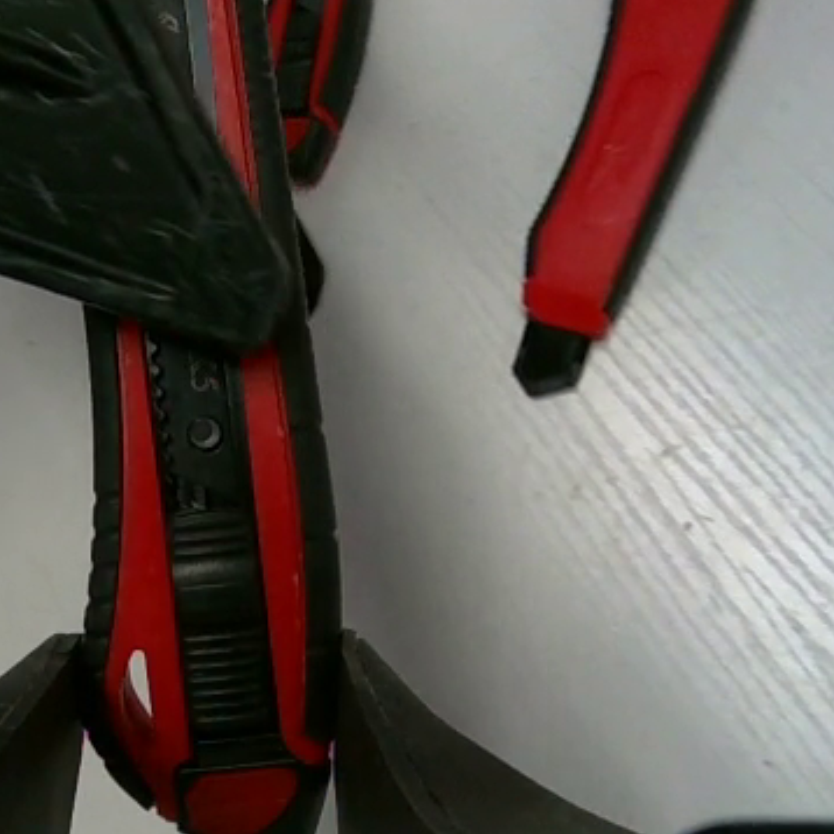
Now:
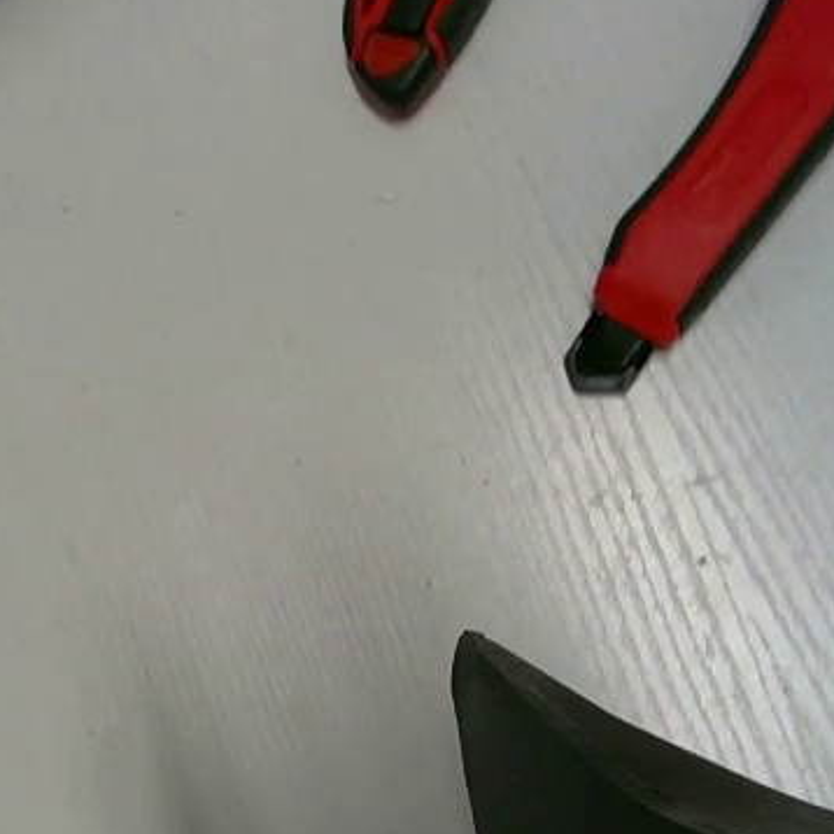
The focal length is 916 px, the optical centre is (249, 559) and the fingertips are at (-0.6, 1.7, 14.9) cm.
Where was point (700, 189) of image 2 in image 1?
[594, 187]
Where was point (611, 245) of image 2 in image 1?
[528, 257]
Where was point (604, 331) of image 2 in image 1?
[542, 336]
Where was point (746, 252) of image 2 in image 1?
[653, 232]
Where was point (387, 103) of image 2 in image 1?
[294, 178]
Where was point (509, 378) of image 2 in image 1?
[466, 399]
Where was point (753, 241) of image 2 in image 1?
[656, 220]
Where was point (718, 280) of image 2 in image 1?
[633, 263]
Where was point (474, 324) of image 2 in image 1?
[421, 358]
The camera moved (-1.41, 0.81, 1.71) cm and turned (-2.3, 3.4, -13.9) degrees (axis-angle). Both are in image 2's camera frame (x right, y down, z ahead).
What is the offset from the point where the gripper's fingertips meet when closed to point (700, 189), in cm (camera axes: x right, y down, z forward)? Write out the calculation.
Match in image 1: (594, 187)
Lens distortion: small
Without the rotation = (594, 187) rotated by (2.3, -3.4, 13.9) degrees = (621, 240)
Parallax in x = 621 - 700 = -79 px
Pixels from centre = 621 - 249 = 372 px
Depth = (focal length * move right - pixels from centre * move ahead) / parallax = (916 * (-1.41) - 372 * 1.71) / (-79) = (-1291.56 - 636.12) / (-79) = -1927.68 / (-79) = 24.4 cm
Right of the camera ≈ 12.2 cm
Down from the camera ≈ -10.0 cm
Offset = (right, down, depth) - fingertips = (12.2, -10.0, 24.4) - (-0.6, 1.7, 14.9) = (12.8, -11.7, 9.5) cm
Between the fingers? no
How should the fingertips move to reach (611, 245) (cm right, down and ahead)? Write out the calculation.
Match in image 1: (528, 257)
Lens distortion: small
Without the rotation = (528, 257) rotated by (2.3, -3.4, 13.9) degrees = (541, 291)
Parallax in x = 541 - 611 = -70 px
Pixels from centre = 541 - 249 = 292 px
Depth = (focal length * move right - pixels from centre * move ahead) / parallax = (916 * (-1.41) - 292 * 1.71) / (-70) = (-1291.56 - 499.32) / (-70) = -1790.88 / (-70) = 25.6 cm
Right of the camera = (x - centre x) * depth / focal length = (611 - 249) * 25.6 / 916 = 10.1 cm
Down from the camera = (y - centre y) * depth / focal length = (245 - 559) * 25.6 / 916 = -8.8 cm
Offset = (right, down, depth) - fingertips = (10.1, -8.8, 25.6) - (-0.6, 1.7, 14.9) = (10.7, -10.5, 10.7) cm
Between the fingers? no
